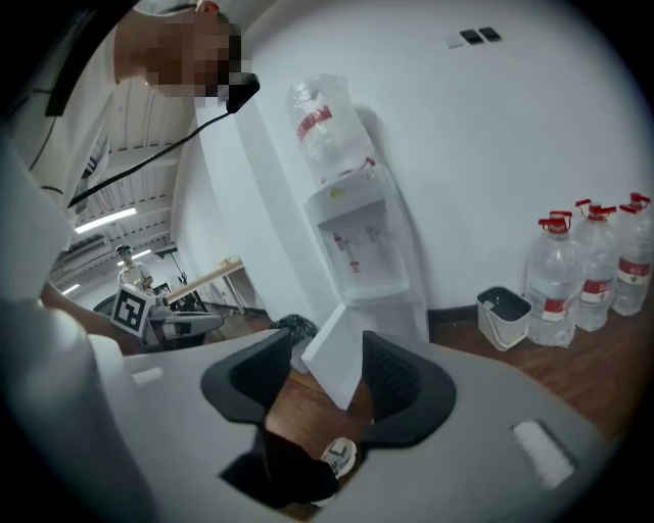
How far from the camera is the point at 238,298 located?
1.941 m

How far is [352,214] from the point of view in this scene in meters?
0.472

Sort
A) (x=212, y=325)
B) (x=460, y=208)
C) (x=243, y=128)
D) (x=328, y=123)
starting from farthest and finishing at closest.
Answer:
(x=243, y=128) → (x=460, y=208) → (x=328, y=123) → (x=212, y=325)

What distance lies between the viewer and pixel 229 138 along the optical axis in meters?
0.716

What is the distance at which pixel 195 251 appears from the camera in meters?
2.215

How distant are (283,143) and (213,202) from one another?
1142 millimetres

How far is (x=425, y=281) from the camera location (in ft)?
2.297

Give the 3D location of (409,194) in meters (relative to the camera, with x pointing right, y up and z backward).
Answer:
(0.355, 0.282, -0.602)

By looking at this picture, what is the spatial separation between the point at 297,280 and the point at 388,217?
571mm

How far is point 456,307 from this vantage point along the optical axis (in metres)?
0.652

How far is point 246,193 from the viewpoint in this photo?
784mm

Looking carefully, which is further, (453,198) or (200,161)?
(200,161)

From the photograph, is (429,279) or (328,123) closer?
(328,123)

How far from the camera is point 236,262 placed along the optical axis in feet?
4.223

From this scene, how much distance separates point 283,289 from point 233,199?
66.2 centimetres

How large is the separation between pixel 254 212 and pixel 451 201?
0.965 meters

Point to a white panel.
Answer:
(339, 377)

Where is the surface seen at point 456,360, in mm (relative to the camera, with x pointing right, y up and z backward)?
(54, -43, -47)
